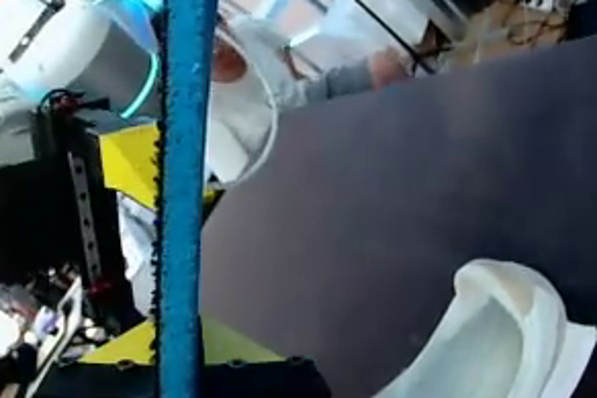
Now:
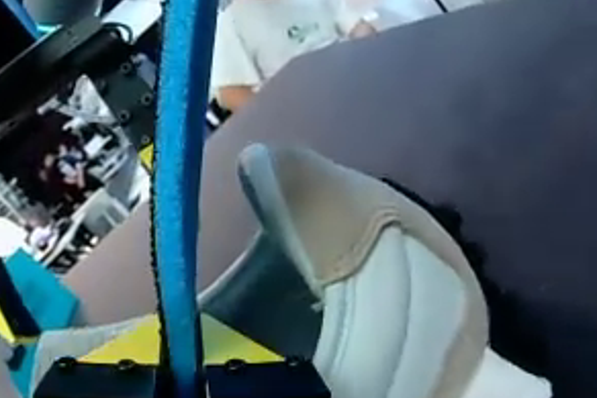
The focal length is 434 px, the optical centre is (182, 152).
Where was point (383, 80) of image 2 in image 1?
[404, 142]
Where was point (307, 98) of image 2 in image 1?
[326, 159]
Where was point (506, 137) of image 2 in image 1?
[528, 188]
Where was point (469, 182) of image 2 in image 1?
[512, 224]
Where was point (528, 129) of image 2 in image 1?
[542, 180]
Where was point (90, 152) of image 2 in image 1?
hidden
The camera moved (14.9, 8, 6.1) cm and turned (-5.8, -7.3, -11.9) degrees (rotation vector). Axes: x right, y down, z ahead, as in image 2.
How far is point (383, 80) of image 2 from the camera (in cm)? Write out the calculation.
In image 1: (404, 142)
Lens distortion: too large to triangulate
Estimated depth: about 42.4 cm
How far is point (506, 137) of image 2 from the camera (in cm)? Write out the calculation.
In image 1: (528, 188)
Lens distortion: too large to triangulate
Estimated depth: about 20.0 cm
